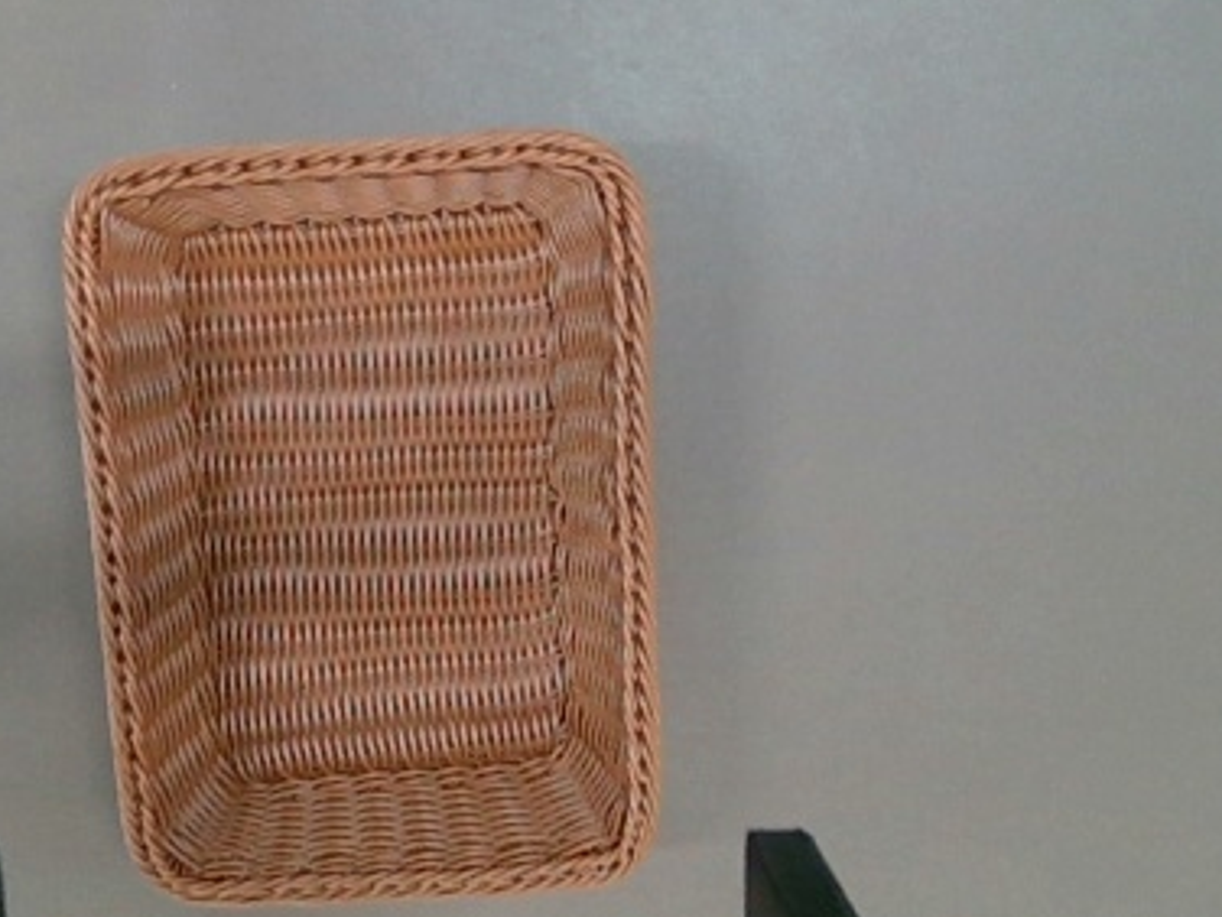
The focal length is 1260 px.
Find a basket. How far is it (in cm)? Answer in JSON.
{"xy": [362, 359], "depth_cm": 58.5}
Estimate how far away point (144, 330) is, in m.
0.562
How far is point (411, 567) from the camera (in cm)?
60.1
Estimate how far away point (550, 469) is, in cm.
59.0
